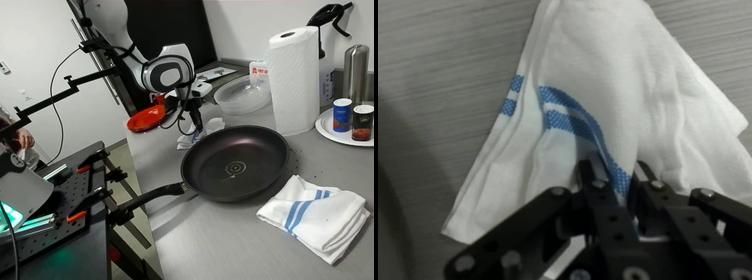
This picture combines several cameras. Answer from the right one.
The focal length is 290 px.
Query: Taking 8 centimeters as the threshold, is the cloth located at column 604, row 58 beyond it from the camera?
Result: Yep
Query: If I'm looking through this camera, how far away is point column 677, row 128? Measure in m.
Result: 0.157 meters or so.
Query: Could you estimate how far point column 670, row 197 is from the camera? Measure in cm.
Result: About 12.3 centimeters from the camera.
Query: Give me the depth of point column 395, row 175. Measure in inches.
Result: Estimated at 7.0 inches.
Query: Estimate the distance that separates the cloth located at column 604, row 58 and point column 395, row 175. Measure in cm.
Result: Looks like 14.6 centimeters.
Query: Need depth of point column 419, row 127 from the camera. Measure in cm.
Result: Roughly 16.9 centimeters.
